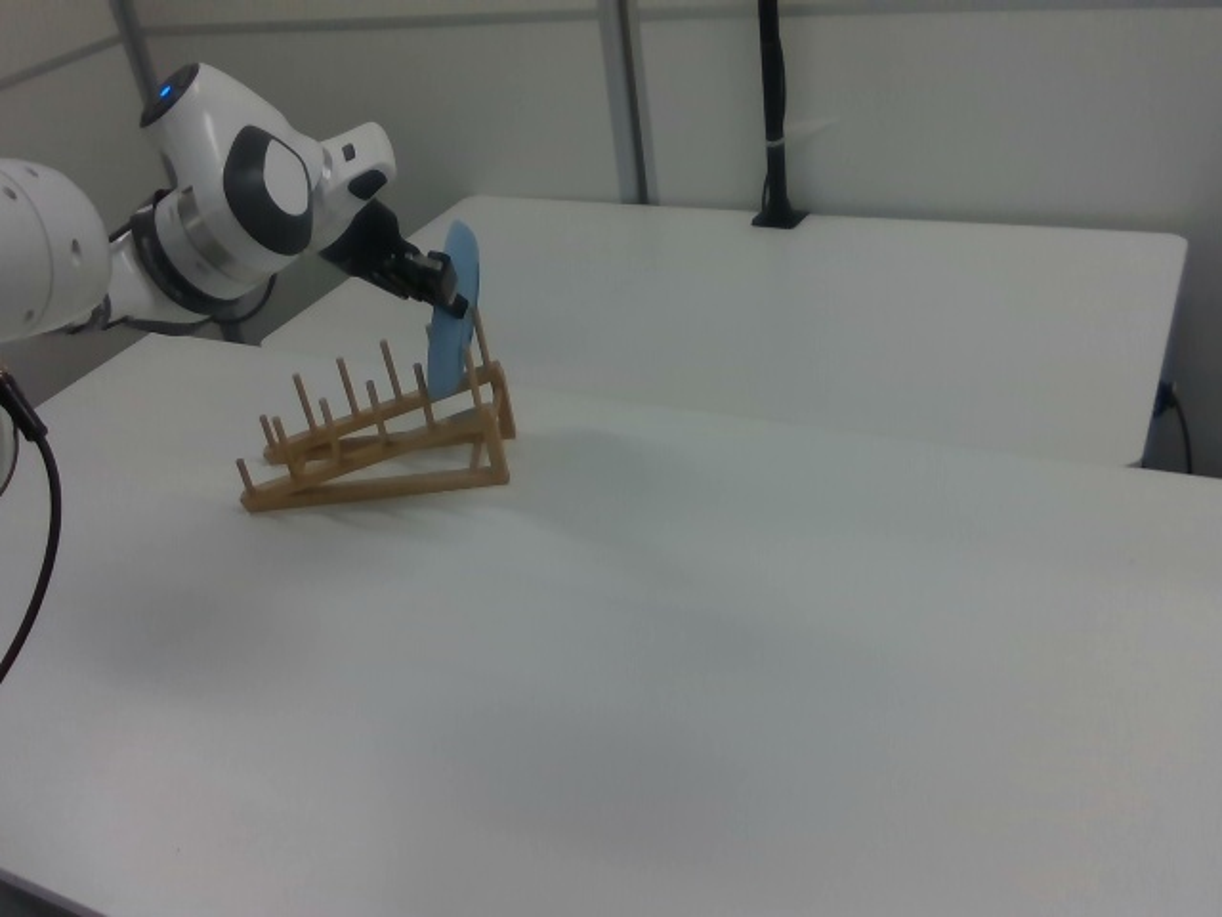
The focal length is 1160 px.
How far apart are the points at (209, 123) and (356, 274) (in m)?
0.211
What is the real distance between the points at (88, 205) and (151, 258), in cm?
19.6
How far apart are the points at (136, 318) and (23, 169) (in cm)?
24.1
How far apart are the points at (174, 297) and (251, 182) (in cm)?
11.8
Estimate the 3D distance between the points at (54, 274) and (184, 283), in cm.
23.4
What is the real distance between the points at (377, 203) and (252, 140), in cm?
16.4
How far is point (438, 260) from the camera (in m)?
1.097
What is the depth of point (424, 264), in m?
1.097
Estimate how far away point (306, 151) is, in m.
1.002
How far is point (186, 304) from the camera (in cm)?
94.9
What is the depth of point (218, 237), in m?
0.904
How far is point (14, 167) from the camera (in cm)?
70.1
